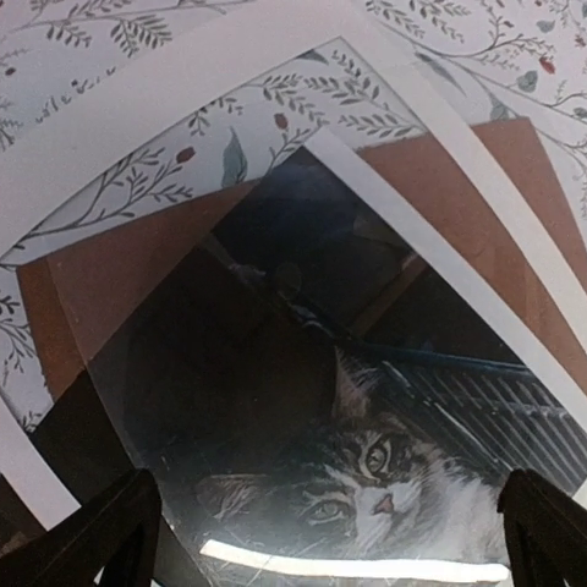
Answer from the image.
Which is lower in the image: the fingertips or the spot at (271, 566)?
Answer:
The spot at (271, 566).
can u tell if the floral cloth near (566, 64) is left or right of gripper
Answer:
Right.
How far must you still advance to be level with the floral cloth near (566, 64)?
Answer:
24.9 centimeters.
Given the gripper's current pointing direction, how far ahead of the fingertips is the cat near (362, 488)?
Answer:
5.9 centimeters.
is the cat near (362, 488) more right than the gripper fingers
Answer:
Yes.
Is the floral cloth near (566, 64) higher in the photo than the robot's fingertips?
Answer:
Yes.
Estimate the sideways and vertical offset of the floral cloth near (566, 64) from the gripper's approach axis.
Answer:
Right: 18.5 centimeters; up: 13.5 centimeters.
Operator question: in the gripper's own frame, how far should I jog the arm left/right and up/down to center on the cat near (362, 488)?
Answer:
Right: 1.5 centimeters; down: 7.4 centimeters.
